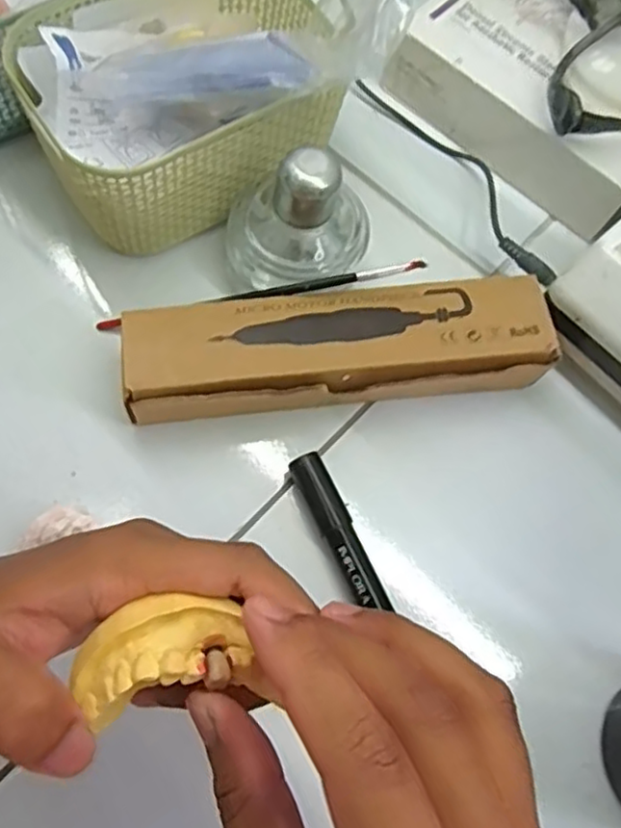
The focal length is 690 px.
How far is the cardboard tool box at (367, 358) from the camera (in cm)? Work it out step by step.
Edge pixels: (122, 369), (554, 327)
True span ≈ 22.4 cm
Span in pixels = √((554 - 122)² + (369 - 327)²) = 434 px
Depth = focal length · true span / span in pixels = 690 · 22.4 / 434 = 35.6 cm
